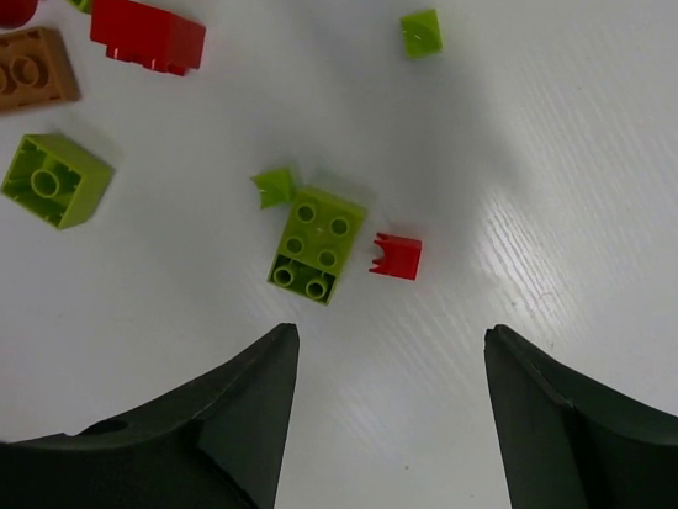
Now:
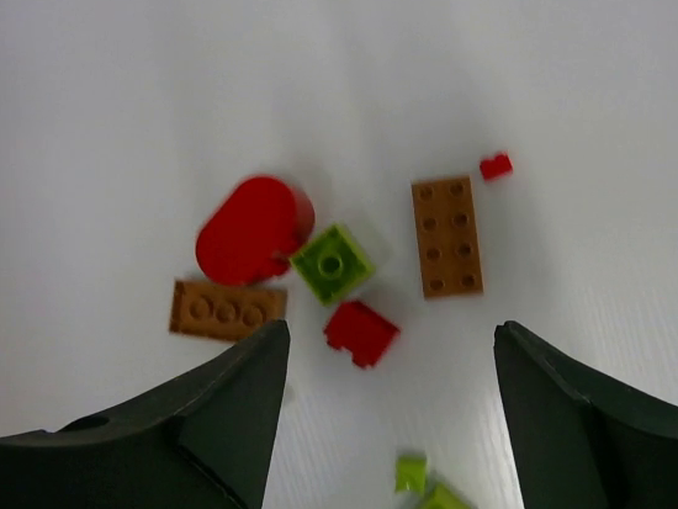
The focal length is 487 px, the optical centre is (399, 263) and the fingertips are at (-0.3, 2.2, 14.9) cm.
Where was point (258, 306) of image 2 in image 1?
[27, 55]
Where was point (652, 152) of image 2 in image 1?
out of view
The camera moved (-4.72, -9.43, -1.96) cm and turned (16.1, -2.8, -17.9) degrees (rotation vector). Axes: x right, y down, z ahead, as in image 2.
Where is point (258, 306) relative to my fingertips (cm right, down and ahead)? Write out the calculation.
Same point in image 1: (27, 55)
Lens distortion: small
With the camera's turn undone = (27, 55) rotated by (-16.1, 2.8, 17.9) degrees = (148, 120)
Shift in y = 120 - 306 = -186 px
Pixels from centre = 120 - 263 = -143 px
Depth = (focal length * move down - pixels from centre * move ahead) / shift = (487 * (-9.43) - (-143) * (-1.96)) / (-186) = (-4592.41 - 280.28) / (-186) = -4872.69 / (-186) = 26.2 cm
Right of the camera = (x - centre x) * depth / focal length = (258 - 399) * 26.2 / 487 = -7.6 cm
Down from the camera = (y - centre y) * depth / focal length = (306 - 263) * 26.2 / 487 = 2.3 cm
From the fingertips = (right, down, depth) - fingertips = (-7.6, 2.3, 26.2) - (-0.3, 2.2, 14.9) = (-7.3, 0.1, 11.3) cm
Would the fingertips close on that exact spot? no
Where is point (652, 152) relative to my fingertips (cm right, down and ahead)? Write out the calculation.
Same point in image 1: out of view, so can't triangulate
Depth: about 25.2 cm
Right of the camera = (x - centre x) * depth / focal length = (652 - 399) * 25.2 / 487 = 13.1 cm
Down from the camera = (y - centre y) * depth / focal length = (152 - 263) * 25.2 / 487 = -5.7 cm
From the fingertips = (right, down, depth) - fingertips = (13.1, -5.7, 25.2) - (-0.3, 2.2, 14.9) = (13.4, -7.9, 10.3) cm
Would the fingertips close on that exact spot? no
